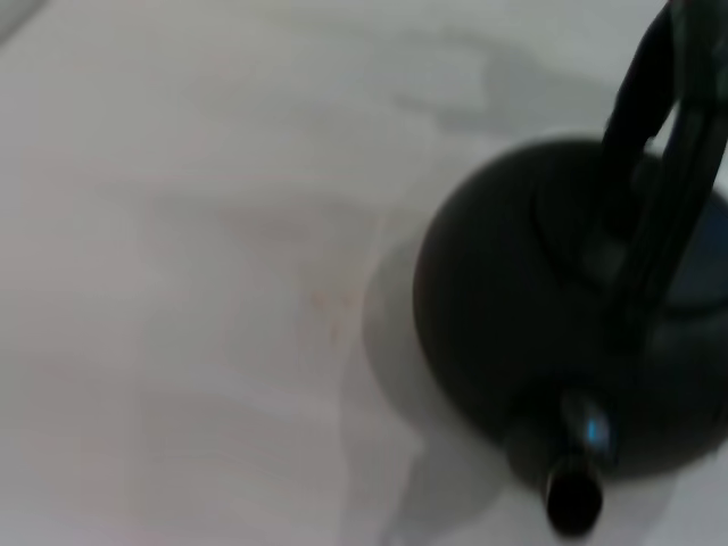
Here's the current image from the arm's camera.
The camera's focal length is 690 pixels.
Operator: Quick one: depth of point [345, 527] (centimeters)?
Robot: 23.1
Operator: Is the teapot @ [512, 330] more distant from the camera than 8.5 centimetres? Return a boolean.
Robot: true
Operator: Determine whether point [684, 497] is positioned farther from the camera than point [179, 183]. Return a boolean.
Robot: false
